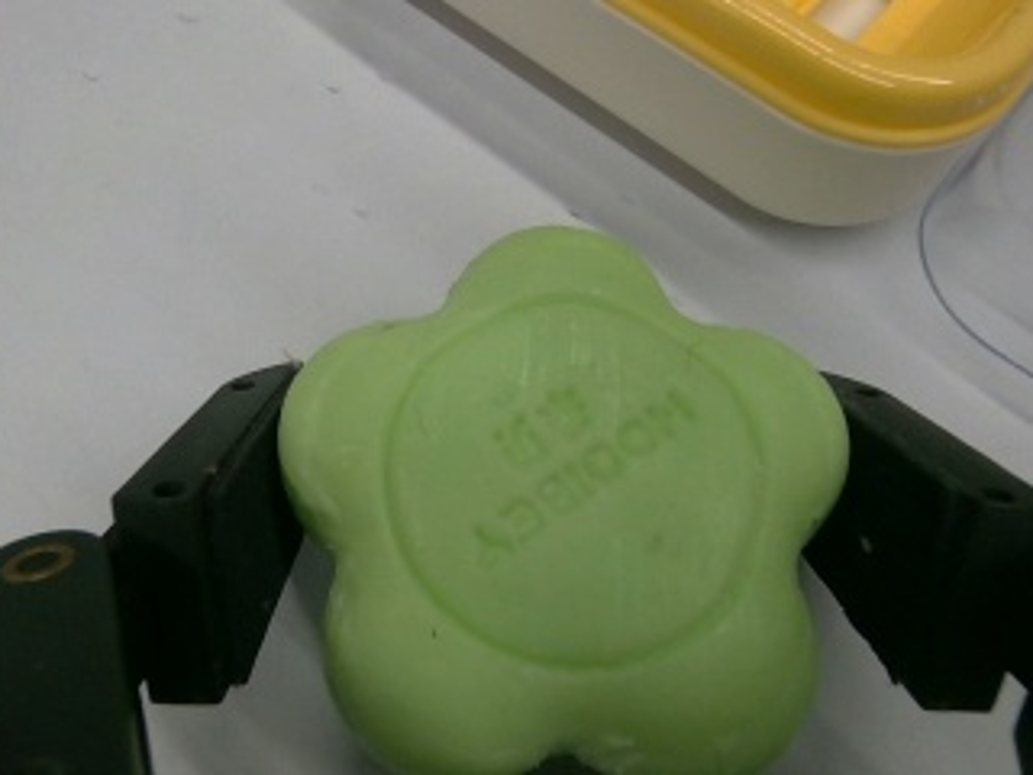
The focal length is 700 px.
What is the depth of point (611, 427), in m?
0.063
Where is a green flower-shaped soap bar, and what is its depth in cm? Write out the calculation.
Location: (563, 453)
Endpoints: (295, 502), (831, 502)
Span in the image = 831 - 295 = 536 px
Physical span ~ 5.2 cm
Distance = focal length * physical span / span in the image = 700 * 5.2 / 536 = 6.8 cm
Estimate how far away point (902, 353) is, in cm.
11.5
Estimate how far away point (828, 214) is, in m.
0.112
